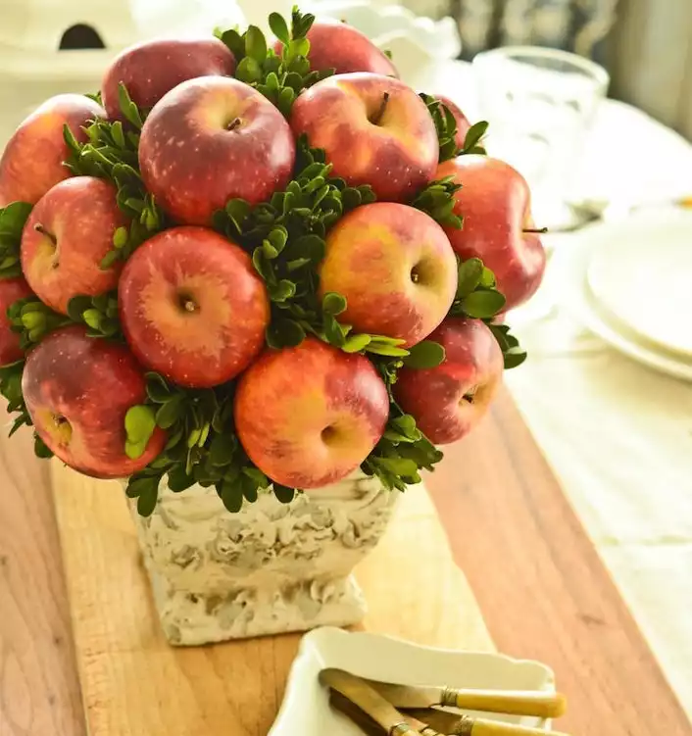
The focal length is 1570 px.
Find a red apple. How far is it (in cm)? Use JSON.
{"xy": [192, 306], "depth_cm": 70.3}
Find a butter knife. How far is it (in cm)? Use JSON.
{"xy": [475, 700], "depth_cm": 81.5}
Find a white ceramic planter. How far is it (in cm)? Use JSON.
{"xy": [261, 560], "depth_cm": 83.5}
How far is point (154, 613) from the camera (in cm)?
87.7
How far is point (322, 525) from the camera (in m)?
0.823
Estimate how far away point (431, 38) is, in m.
1.187
